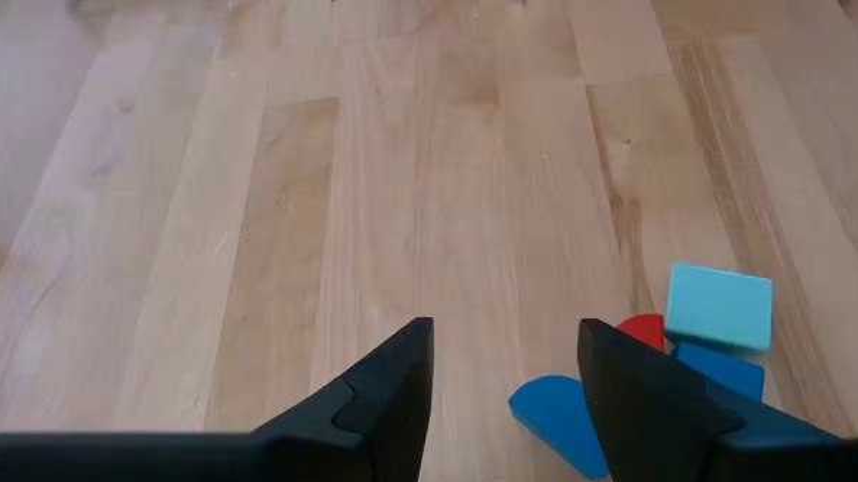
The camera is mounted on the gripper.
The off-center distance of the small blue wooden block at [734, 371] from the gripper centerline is 8.3 centimetres to the right.
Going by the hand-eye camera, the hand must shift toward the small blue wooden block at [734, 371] down.
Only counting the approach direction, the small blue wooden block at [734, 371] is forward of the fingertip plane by 4.2 centimetres.
